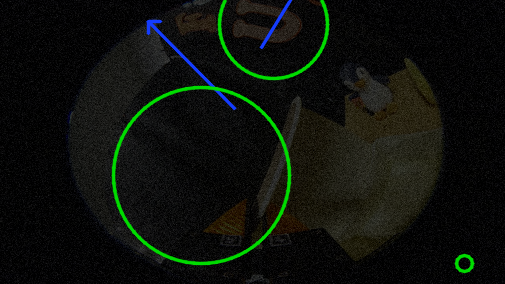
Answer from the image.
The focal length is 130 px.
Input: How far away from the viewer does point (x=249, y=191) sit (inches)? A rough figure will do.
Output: Around 25 inches.
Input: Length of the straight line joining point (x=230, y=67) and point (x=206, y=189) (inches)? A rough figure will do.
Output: It's about 35 inches.
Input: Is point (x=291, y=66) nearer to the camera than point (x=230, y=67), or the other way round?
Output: point (x=291, y=66)
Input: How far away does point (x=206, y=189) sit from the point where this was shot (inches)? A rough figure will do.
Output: 24 inches.
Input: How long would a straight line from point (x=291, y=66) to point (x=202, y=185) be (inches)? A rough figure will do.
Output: They're about 37 inches apart.
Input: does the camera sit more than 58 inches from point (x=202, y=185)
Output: No
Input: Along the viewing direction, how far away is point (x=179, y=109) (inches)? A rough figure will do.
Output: The camera is 27 inches from point (x=179, y=109).
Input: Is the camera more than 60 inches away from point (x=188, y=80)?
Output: No
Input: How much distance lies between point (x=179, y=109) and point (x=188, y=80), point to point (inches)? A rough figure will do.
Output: The distance is about 12 inches.
